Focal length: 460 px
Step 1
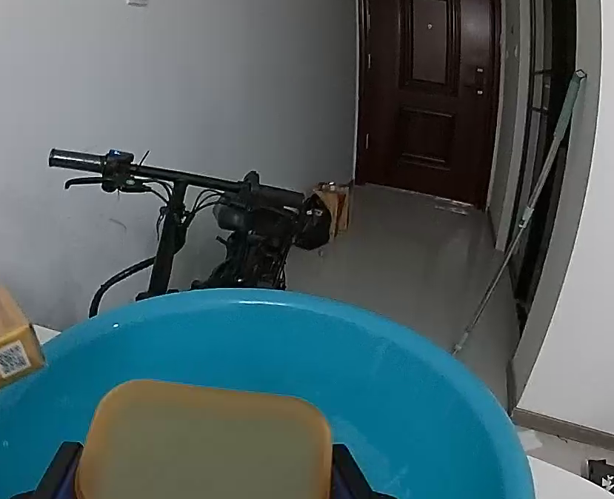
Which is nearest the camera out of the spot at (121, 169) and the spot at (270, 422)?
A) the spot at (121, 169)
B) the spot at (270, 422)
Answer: B)
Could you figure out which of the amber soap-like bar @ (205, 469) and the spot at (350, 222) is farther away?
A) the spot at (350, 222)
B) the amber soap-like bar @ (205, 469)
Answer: A)
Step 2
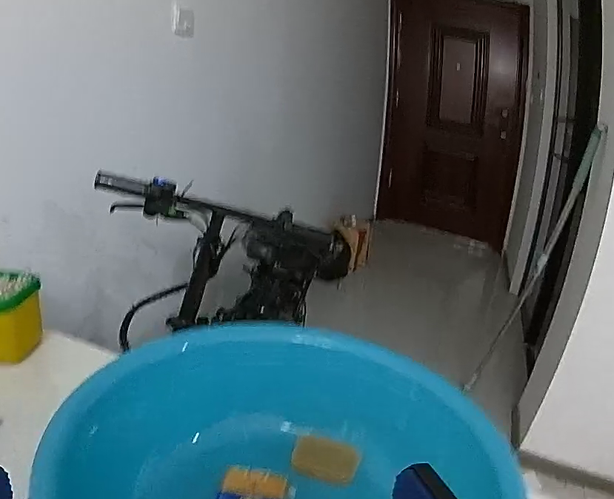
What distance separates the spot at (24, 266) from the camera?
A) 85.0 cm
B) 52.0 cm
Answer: A)
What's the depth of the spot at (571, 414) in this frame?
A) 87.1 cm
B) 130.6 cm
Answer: B)
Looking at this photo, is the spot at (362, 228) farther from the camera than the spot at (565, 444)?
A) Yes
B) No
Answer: A)
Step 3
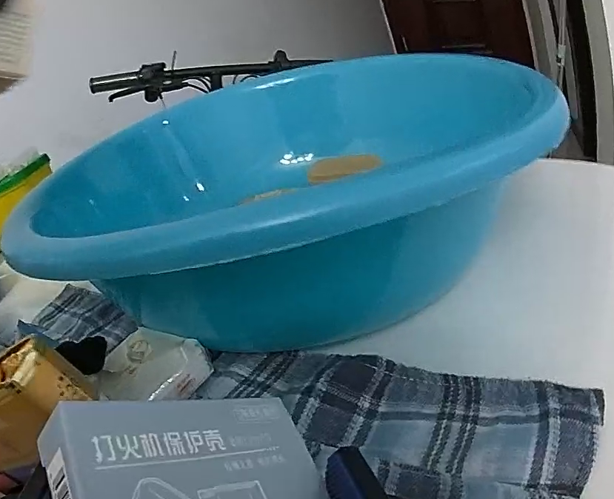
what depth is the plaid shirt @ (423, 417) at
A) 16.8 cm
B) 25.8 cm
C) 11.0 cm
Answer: A)
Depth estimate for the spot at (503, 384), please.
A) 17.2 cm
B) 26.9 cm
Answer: A)
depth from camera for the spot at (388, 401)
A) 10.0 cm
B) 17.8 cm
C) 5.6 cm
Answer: B)
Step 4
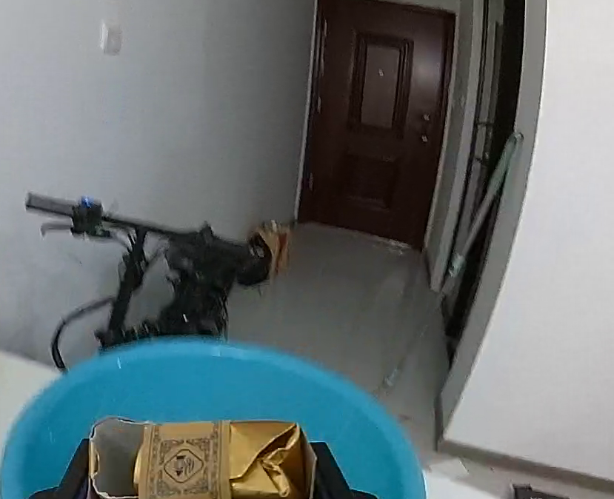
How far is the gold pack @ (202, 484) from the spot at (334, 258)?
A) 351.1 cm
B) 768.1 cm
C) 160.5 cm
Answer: A)
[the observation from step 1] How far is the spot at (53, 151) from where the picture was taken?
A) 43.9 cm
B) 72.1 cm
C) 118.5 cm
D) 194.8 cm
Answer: B)
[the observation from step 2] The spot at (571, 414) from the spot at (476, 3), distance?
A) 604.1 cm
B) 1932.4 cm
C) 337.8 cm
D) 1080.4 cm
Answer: C)
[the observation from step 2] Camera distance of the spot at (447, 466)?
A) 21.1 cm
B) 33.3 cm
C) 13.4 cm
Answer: B)
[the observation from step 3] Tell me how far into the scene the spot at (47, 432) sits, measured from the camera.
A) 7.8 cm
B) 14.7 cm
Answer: A)
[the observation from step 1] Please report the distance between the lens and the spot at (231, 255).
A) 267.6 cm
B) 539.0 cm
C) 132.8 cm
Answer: C)
